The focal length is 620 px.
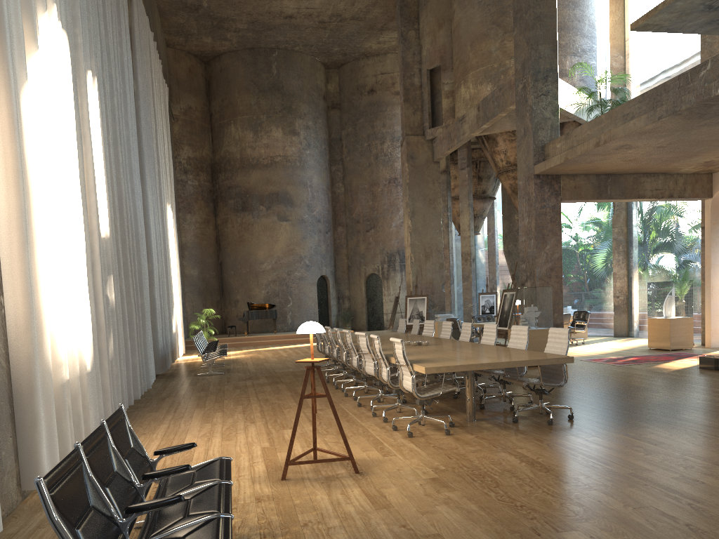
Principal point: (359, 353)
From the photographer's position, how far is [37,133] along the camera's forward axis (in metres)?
5.25

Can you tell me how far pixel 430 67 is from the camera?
18.8 meters

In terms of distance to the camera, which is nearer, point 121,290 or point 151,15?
point 121,290

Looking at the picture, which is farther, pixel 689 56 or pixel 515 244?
pixel 689 56

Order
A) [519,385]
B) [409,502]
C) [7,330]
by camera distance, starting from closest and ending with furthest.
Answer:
[409,502] → [7,330] → [519,385]

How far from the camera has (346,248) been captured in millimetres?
27496

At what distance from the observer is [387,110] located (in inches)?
1009

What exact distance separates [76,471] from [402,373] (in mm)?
4463

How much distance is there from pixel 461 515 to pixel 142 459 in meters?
2.10

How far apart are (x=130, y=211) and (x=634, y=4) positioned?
36.4m

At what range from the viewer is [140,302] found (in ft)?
35.2

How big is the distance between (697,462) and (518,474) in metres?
1.48

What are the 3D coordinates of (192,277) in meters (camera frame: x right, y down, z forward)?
(-6.69, -3.02, 24.75)

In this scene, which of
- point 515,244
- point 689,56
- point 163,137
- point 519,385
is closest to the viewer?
point 519,385

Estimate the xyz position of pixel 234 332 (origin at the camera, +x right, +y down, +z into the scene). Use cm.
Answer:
(-525, -86, 2583)

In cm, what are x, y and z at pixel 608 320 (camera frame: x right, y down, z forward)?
(1457, -190, 3613)

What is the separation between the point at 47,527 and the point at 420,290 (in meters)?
16.2

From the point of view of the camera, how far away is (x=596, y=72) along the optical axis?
15980mm

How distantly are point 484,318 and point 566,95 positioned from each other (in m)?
5.91

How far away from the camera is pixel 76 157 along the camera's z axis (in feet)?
21.8

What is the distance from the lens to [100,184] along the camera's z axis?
7.92 meters

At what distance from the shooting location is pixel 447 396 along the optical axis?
350 inches

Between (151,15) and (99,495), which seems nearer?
(99,495)
